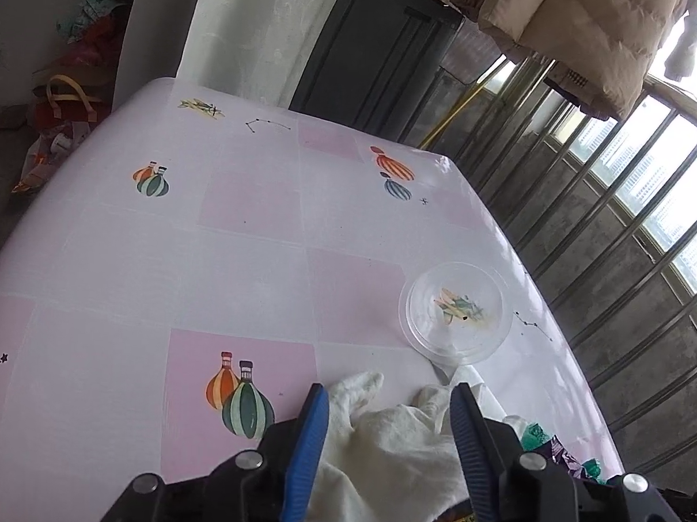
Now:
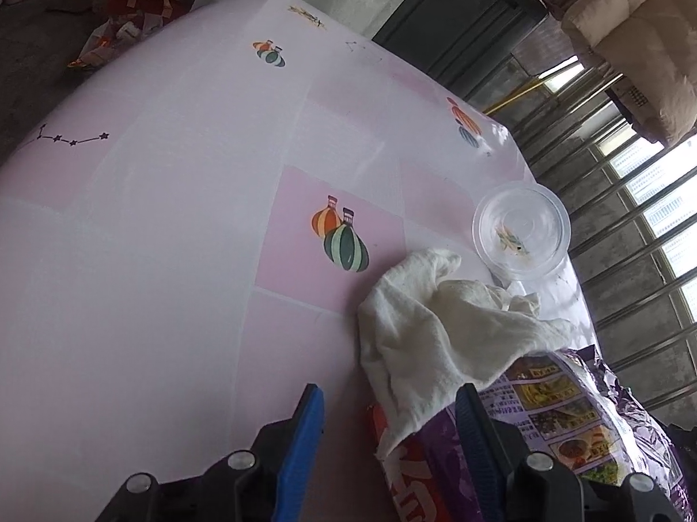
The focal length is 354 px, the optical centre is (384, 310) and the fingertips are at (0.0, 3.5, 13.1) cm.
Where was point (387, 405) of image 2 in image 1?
out of view
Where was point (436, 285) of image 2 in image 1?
[352, 426]
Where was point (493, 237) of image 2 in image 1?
[433, 312]
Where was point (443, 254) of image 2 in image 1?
[357, 385]
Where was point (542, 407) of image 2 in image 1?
out of view
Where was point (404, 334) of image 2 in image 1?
[315, 501]
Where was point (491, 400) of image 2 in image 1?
out of view
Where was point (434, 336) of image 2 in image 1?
[339, 509]
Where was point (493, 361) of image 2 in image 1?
out of view
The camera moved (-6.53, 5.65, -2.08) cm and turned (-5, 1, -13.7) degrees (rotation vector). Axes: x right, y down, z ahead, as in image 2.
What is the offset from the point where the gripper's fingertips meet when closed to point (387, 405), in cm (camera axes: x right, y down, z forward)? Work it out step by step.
Same point in image 1: out of view, so can't triangulate
Depth by eye ≈ 14.4 cm
Right of the camera = (x - centre x) × depth / focal length = (387 - 384) × 14.4 / 354 = 0.1 cm
Down from the camera = (y - centre y) × depth / focal length = (405 - 310) × 14.4 / 354 = 3.9 cm
Offset = (right, down, depth) - fingertips = (0.1, 3.9, 14.4) - (0.0, 3.5, 13.1) = (0.1, 0.4, 1.3) cm
Is that point where the fingertips would close? maybe
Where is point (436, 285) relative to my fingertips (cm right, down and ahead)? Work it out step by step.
Same point in image 1: (352, 426)
Lens distortion: small
Without the rotation = (352, 426) rotated by (5, -1, 13.7) degrees = (324, 382)
Parallax in x = 324 - 436 = -112 px
Pixels from centre = 324 - 384 = -60 px
Depth = (focal length × move right - pixels from centre × move ahead) / parallax = (354 × (-6.53) - (-60) × (-2.08)) / (-112) = (-2311.62 - 124.8) / (-112) = -2436.42 / (-112) = 21.8 cm
Right of the camera = (x - centre x) × depth / focal length = (436 - 384) × 21.8 / 354 = 3.2 cm
Down from the camera = (y - centre y) × depth / focal length = (285 - 310) × 21.8 / 354 = -1.5 cm
Offset = (right, down, depth) - fingertips = (3.2, -1.5, 21.8) - (0.0, 3.5, 13.1) = (3.2, -5.0, 8.7) cm
Is that point where the fingertips would close? no
